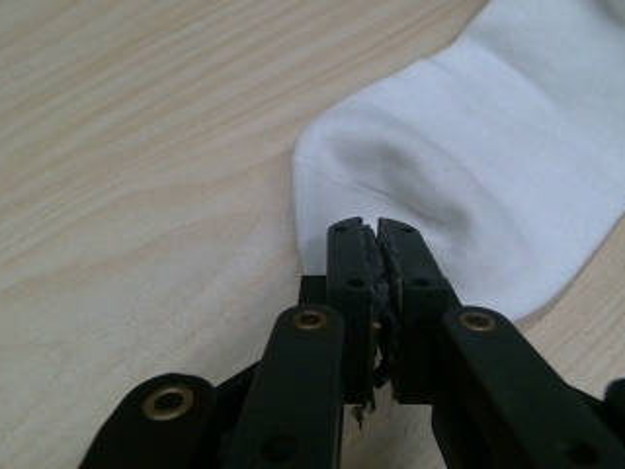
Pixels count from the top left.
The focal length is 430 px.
- Along the viewing direction, how far away is the spot at pixel x=55, y=266?
- 11.6 centimetres or so.
- Along the viewing direction, how far away is the spot at pixel x=211, y=106?
- 14.2 centimetres or so.
- Along the viewing direction, how far away is the spot at pixel x=34, y=299?
- 11.2 centimetres or so.
- Along the viewing direction, how far away is the spot at pixel x=26, y=255?
- 11.8 centimetres or so.
- Along the viewing direction, how far away is the spot at pixel x=624, y=180?
- 12.9 centimetres or so.
- Along the viewing direction, how far away is the spot at pixel x=284, y=42?
- 15.6 centimetres or so.
- I'd like the distance from the camera to the spot at pixel x=182, y=212.
- The camera is 12.4 centimetres from the spot at pixel x=182, y=212.
- What's the straight distance from the spot at pixel x=26, y=255 over to the spot at pixel x=211, y=106?
- Roughly 6.9 centimetres in a straight line.
